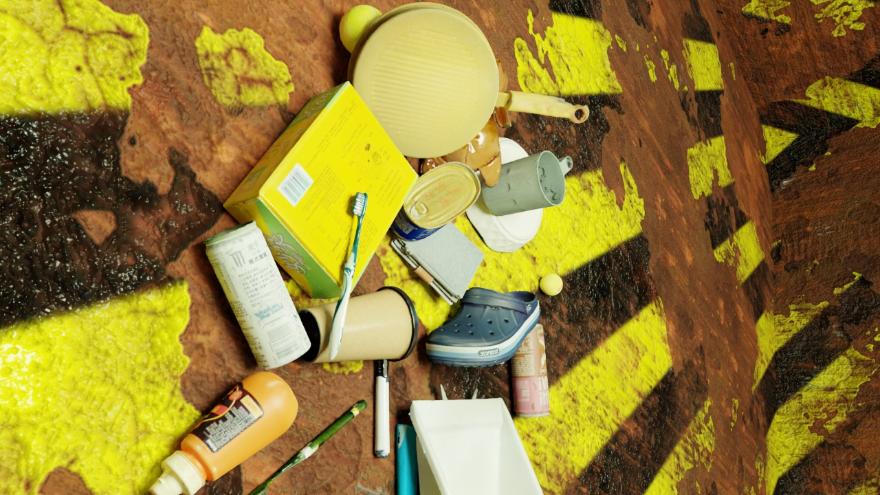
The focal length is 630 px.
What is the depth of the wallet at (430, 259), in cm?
90.0
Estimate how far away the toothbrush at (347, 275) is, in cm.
68.3
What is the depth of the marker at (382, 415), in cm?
78.9
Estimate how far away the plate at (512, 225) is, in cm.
106.9
